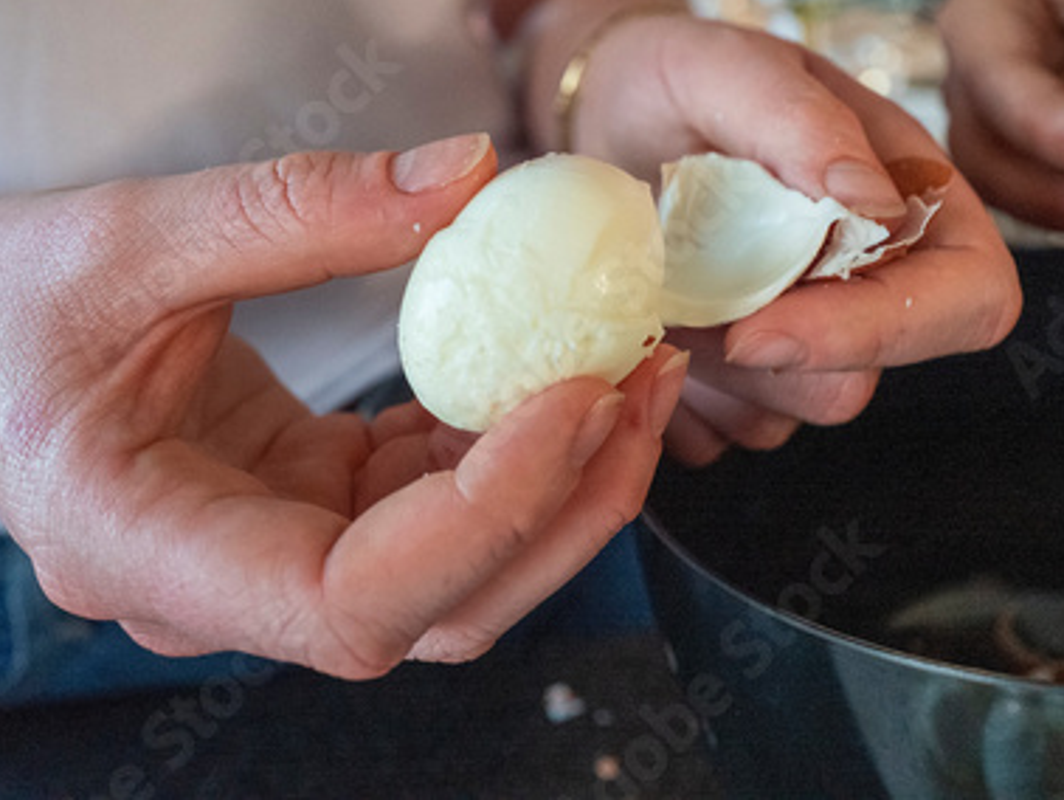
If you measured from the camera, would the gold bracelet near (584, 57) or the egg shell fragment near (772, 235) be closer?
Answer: Closer: the egg shell fragment
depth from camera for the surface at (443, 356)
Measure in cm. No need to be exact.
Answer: Its depth is about 23 centimeters.
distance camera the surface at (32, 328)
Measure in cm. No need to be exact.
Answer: It's about 23 centimeters away.
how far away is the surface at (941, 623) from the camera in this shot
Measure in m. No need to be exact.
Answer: Around 0.26 meters.
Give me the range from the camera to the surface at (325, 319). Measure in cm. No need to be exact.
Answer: Approximately 34 centimeters.
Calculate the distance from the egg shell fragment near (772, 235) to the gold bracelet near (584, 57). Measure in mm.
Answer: About 92 millimeters apart.
